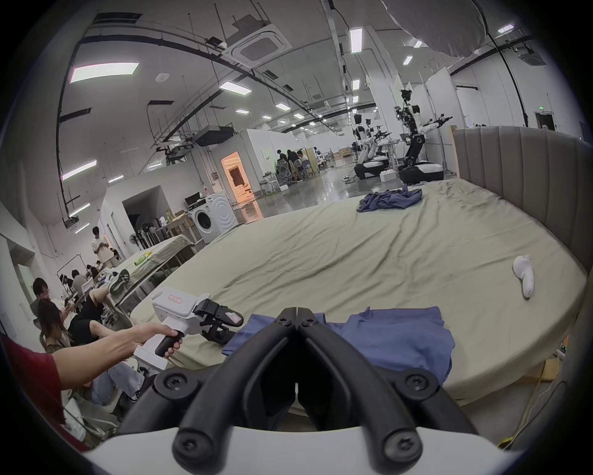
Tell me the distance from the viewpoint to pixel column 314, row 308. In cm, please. Close to 40.4cm.
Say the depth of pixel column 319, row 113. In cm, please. I'd say 669.1cm.
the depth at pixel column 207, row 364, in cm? It's about 31.3cm away.
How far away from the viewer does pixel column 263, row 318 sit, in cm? 40.4cm, roughly.
